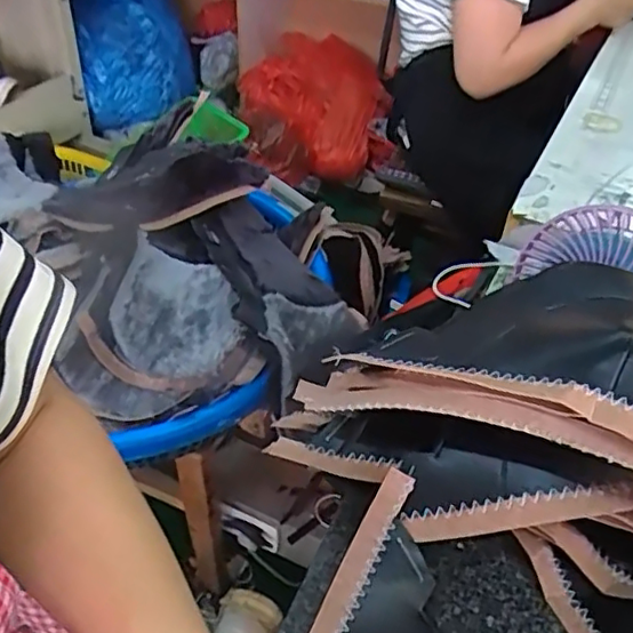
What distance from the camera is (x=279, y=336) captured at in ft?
2.226

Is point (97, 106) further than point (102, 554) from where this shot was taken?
Yes

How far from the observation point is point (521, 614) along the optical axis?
36.8cm

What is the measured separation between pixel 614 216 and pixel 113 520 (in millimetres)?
411

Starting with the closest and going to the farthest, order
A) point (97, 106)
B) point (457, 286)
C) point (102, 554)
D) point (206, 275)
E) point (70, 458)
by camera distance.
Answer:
point (102, 554), point (70, 458), point (457, 286), point (206, 275), point (97, 106)

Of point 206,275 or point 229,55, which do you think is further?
point 229,55

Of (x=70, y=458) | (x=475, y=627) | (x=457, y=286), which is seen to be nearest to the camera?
(x=70, y=458)

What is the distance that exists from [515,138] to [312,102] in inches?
36.31

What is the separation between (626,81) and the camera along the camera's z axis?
0.927 metres

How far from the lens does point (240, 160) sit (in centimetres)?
81.4

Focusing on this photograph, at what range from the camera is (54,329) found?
1.110 feet

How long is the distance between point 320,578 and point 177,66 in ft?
5.634

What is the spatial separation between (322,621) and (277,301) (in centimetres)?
44.1

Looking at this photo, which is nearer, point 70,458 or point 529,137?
point 70,458

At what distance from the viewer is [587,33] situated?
1.002 metres

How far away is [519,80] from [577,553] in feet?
2.833

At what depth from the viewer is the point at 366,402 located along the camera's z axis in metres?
0.386

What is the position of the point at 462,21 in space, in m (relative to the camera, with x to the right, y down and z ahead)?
(0.203, -0.411, 0.933)

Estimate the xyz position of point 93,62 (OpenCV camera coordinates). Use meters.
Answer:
(-0.580, -0.661, 1.742)

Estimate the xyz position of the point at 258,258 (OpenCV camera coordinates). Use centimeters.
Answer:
(-7.0, -7.0, 81.0)

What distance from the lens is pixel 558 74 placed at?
106.5cm

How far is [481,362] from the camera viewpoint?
369mm

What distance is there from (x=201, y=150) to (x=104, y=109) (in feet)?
3.606
